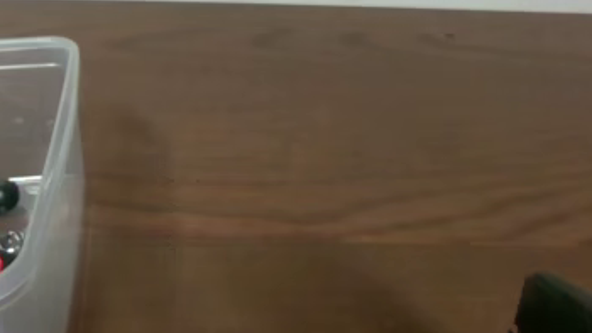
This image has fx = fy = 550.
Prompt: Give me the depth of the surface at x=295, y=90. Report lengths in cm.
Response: 46 centimetres

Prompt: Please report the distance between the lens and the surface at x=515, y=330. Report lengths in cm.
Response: 29 centimetres

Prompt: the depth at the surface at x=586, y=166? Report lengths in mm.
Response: 408 millimetres

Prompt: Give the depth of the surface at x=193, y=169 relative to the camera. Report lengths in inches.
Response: 15 inches

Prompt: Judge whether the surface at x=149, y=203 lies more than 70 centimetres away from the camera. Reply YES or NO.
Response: NO

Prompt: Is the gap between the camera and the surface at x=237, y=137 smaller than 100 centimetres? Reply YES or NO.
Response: YES

